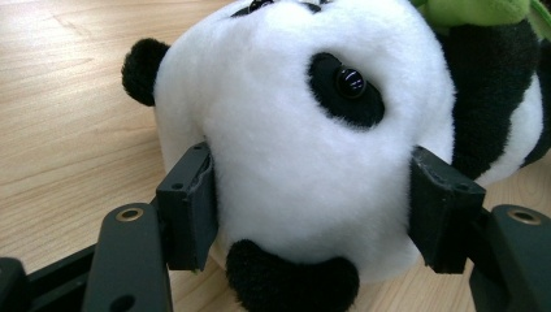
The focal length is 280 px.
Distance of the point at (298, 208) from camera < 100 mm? Yep
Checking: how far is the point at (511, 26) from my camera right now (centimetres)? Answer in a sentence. The depth of the point at (511, 26) is 10.7 cm.
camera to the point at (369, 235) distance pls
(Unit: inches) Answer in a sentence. Seen from the camera, the point at (369, 235) lies at a depth of 3.2 in.
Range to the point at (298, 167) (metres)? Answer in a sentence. From the lens, the point at (298, 167) is about 0.089 m away.
